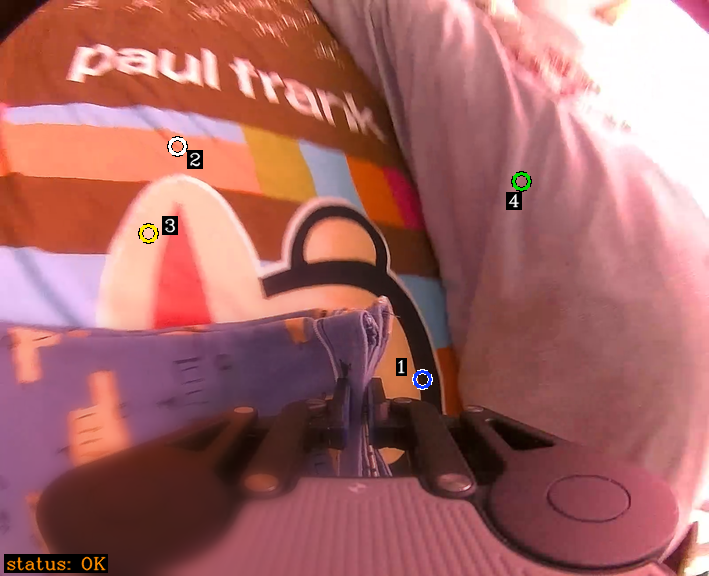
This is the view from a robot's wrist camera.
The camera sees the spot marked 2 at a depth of 23 cm.
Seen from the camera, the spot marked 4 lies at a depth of 27 cm.
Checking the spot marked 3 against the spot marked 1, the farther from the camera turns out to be the spot marked 1.
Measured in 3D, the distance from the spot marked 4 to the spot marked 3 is 33 cm.
